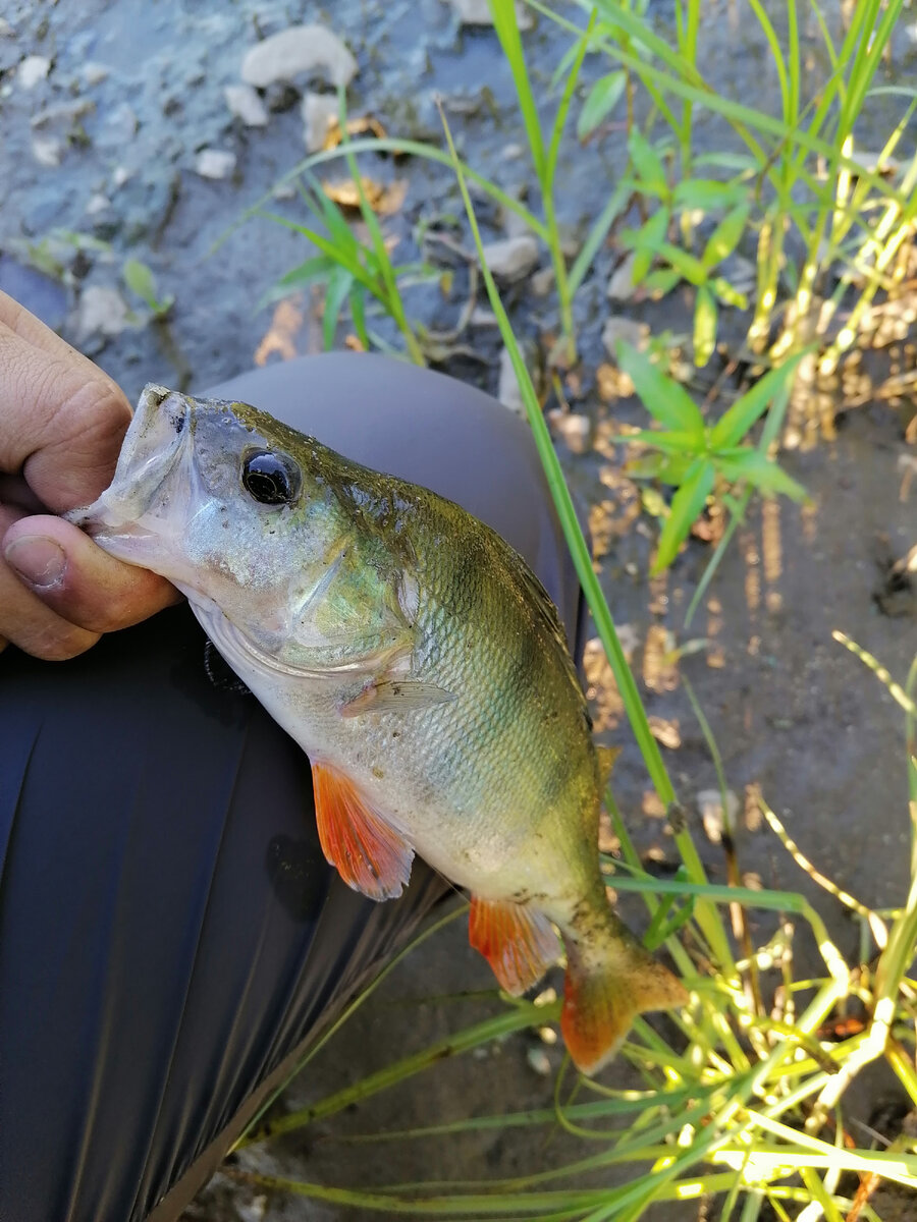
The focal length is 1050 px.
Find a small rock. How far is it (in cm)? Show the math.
Position in the image: (299, 57)
Endpoints: (243, 61), (349, 53)
Span in the image = sqrt((349 - 243)**2 + (61 - 53)**2) = 106 px
Actual span ~ 4.7 cm
Distance = focal length * actual span / span in the image = 1050 * 4.7 / 106 = 46.6 cm
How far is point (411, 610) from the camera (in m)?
0.217
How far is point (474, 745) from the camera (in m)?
0.223
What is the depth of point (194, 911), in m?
0.216
